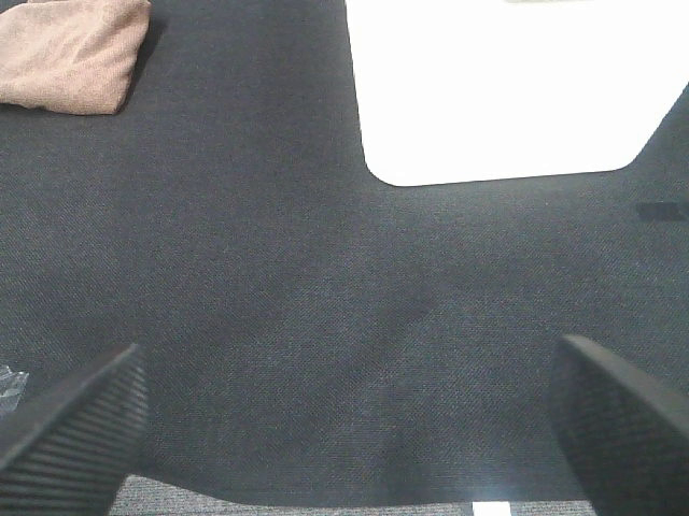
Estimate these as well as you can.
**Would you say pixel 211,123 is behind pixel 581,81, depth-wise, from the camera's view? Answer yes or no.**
Yes

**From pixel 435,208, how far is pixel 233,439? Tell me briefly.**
approx 22.0cm

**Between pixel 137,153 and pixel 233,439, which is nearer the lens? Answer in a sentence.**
It's pixel 233,439.

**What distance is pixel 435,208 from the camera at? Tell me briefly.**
41.8cm or so.

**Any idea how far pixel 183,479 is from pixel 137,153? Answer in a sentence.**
That's roughly 27.1cm.

